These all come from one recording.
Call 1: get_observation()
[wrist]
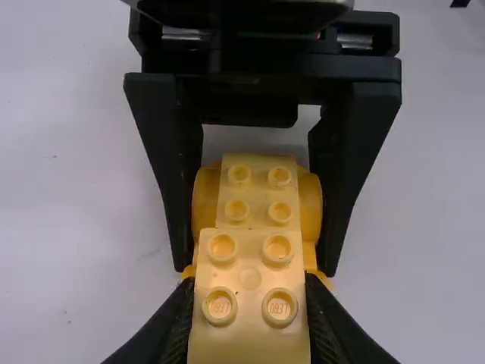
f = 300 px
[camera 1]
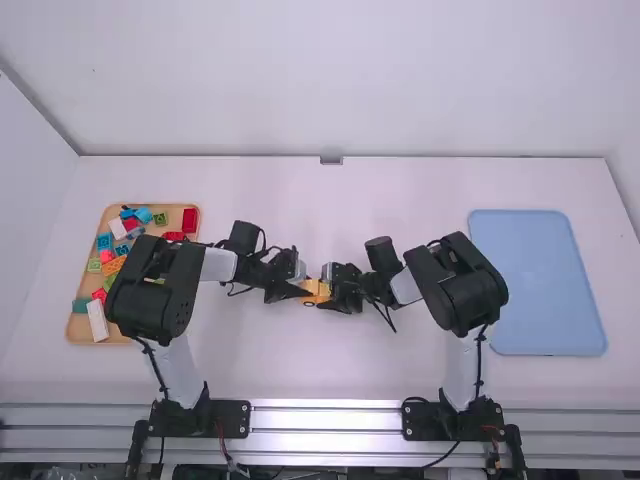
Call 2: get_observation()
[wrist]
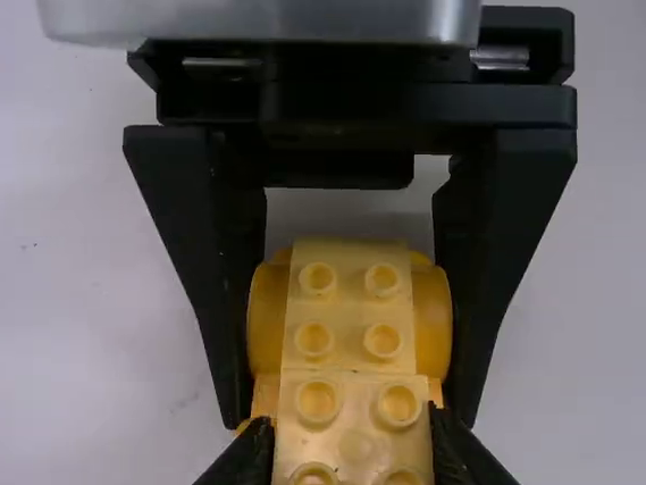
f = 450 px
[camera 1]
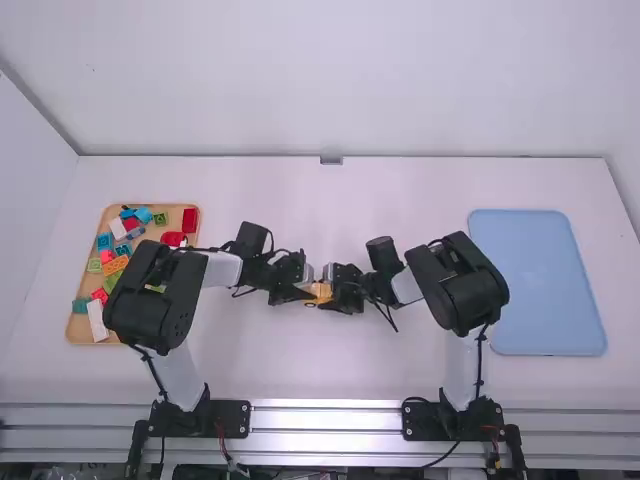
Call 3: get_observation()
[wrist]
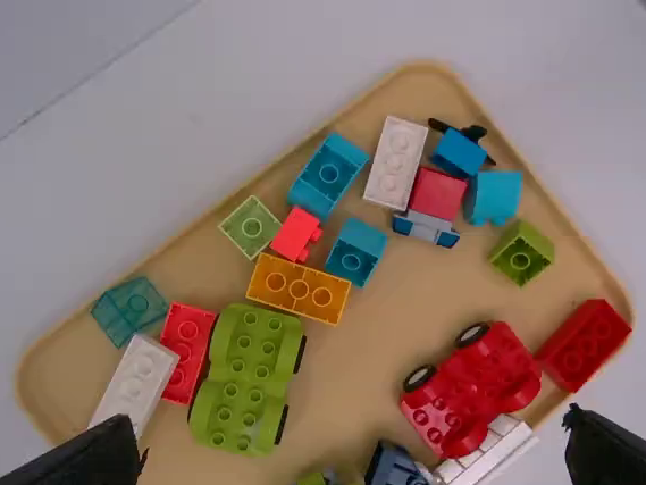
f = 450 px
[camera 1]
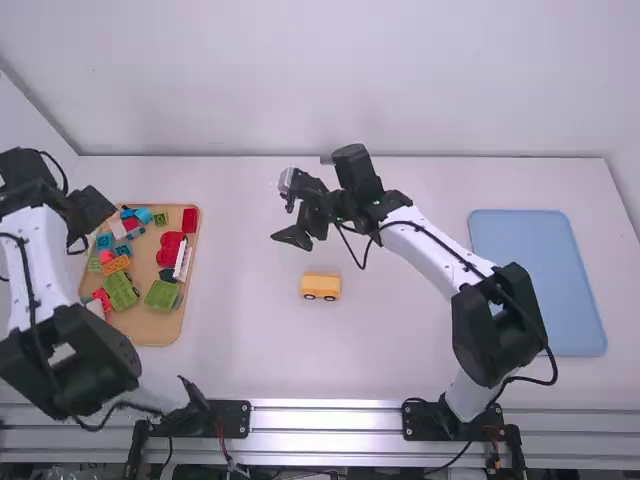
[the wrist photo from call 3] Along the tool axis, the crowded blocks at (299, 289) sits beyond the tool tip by 195 mm.
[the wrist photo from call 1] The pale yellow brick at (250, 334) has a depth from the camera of 77 mm.
